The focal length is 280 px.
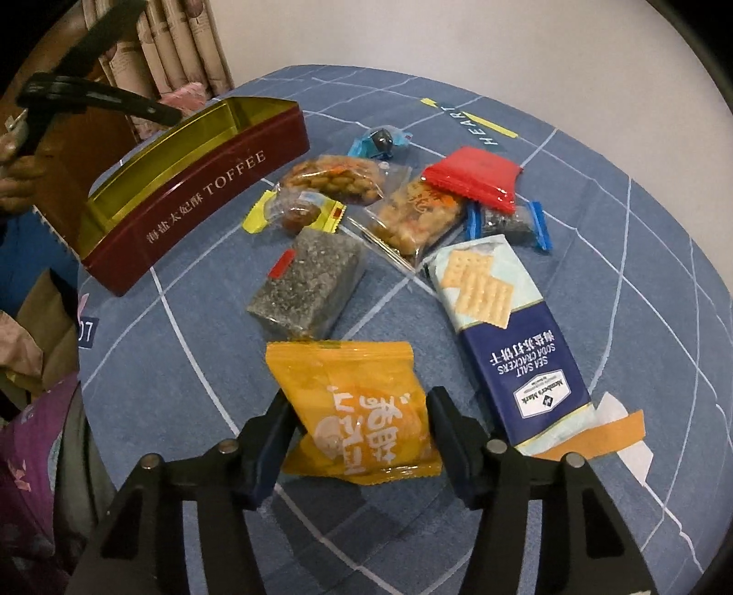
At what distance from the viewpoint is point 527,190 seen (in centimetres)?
19.2

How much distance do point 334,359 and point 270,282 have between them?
0.170 feet

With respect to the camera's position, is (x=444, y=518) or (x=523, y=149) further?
(x=523, y=149)

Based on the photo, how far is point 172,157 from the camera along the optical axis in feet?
0.85

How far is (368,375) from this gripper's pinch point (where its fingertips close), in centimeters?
2.6

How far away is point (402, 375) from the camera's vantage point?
11.1cm

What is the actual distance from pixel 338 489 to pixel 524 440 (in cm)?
8.4

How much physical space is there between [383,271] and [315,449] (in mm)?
104

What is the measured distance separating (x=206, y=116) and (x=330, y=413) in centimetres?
38.8

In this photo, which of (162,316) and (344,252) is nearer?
(344,252)

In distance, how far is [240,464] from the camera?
6.9 cm

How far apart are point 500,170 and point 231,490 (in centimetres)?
23.4

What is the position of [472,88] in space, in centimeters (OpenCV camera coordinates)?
(17.6, -36.4, 31.1)

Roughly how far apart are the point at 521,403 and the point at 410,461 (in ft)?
0.18

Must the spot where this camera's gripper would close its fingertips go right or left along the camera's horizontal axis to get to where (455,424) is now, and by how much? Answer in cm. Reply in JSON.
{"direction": "right", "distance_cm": 3.0}

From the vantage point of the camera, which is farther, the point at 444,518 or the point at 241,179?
the point at 241,179

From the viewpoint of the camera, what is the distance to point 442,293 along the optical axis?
13.8 cm

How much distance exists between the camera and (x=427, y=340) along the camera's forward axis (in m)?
0.14

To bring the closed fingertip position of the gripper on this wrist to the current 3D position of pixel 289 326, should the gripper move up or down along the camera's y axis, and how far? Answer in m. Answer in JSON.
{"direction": "up", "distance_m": 0.032}

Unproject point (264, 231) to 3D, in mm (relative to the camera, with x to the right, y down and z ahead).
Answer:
(-69, -60, 185)

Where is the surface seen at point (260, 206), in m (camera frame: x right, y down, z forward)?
(-0.068, -0.075, 0.173)

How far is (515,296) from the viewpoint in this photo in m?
0.13

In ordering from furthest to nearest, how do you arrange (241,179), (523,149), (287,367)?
(523,149)
(241,179)
(287,367)

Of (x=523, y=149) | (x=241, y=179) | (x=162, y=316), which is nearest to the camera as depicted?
(x=162, y=316)

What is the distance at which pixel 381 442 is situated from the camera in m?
0.09

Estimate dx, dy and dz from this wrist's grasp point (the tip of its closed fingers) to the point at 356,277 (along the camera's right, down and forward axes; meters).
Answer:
(-0.004, -0.057, 0.016)

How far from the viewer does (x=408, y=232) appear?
15.3 cm
